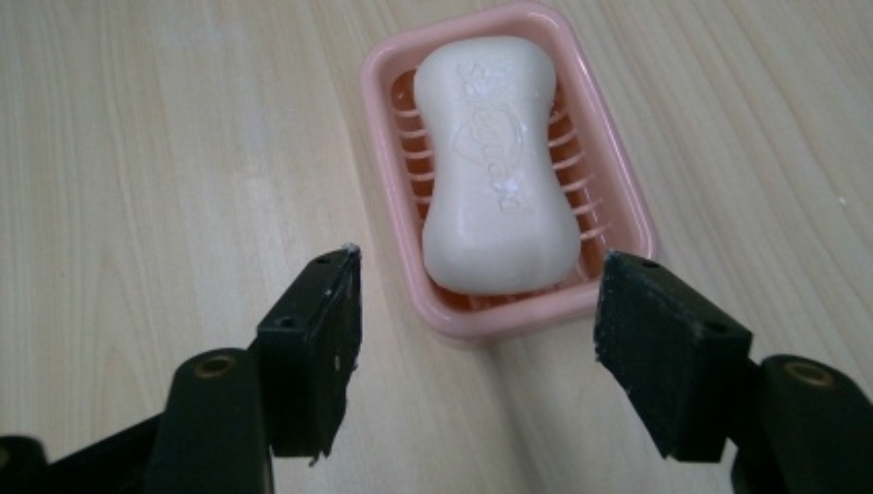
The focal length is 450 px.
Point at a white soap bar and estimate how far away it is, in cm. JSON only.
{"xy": [501, 227], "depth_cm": 13.1}
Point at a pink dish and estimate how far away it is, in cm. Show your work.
Position in the image: (468, 318)
Endpoints: (387, 203), (618, 141)
Apparent size = sqrt((618 - 387)^2 + (203 - 141)^2) = 239 px
Actual size ≈ 8.2 cm
Depth = focal length * actual size / apparent size = 450 * 8.2 / 239 = 15.4 cm
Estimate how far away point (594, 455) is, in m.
0.158
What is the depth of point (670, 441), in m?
0.073
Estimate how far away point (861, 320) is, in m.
0.161
